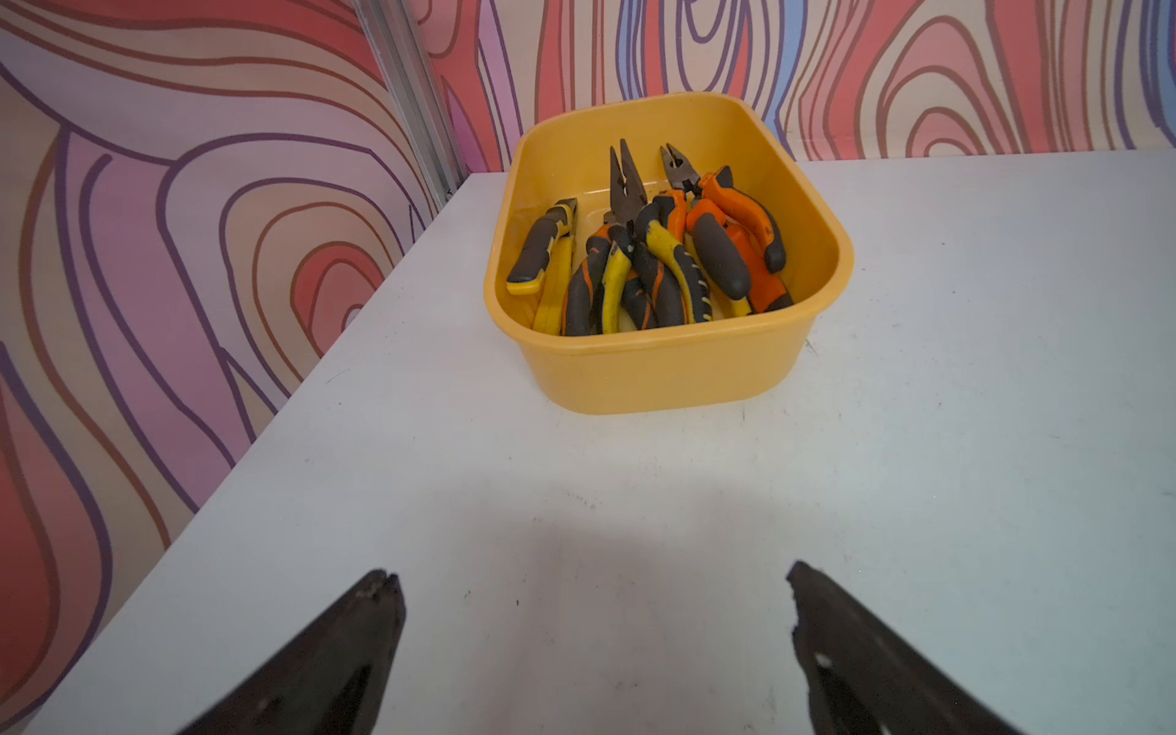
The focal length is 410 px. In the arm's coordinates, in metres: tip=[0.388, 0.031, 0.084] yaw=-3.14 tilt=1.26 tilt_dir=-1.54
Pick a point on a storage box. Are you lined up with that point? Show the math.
Storage box: at (669, 375)
Going straight down, the gripper lands at: (607, 667)
Error right in the image ≈ 0.033 m
Error up in the image ≈ 0.095 m
Image right, in the arm's axes = (cos(yaw), sin(yaw)) = (cos(-3.14), sin(-3.14)) = (-1.000, -0.002)
Image up, in the arm's axes = (-sin(yaw), cos(yaw)) = (0.002, -1.000)
Move = error right × image right + error up × image up = 0.033 × (-1.000, -0.002) + 0.095 × (0.002, -1.000) = (-0.033, -0.095) m
Goal = tip + move = (0.388, 0.031) + (-0.033, -0.095) = (0.355, -0.064) m
Distance to move = √((-0.033)² + (-0.095)²) = 0.101 m
Lined up (within 0.02 m)? 0.101 ≥ 0.02, so no
